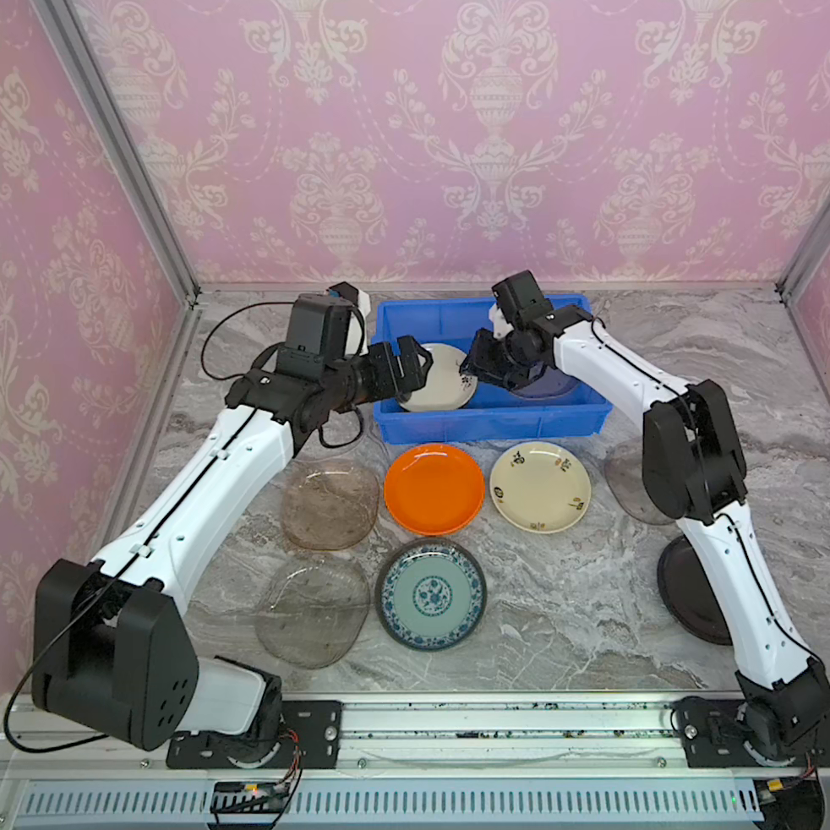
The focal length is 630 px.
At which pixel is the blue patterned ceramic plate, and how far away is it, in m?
(431, 595), 0.858 m
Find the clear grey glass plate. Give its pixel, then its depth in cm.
(308, 612), 84.8 cm
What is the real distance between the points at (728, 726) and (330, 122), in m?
1.00
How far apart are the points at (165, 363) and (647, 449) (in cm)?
92.3
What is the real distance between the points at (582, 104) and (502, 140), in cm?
13.7
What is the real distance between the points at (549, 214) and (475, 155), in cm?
18.4
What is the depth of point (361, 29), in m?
0.89
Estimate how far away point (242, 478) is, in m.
0.53
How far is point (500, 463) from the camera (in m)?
0.98
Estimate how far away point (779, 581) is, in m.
0.87
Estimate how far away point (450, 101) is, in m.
0.97
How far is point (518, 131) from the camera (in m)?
1.01
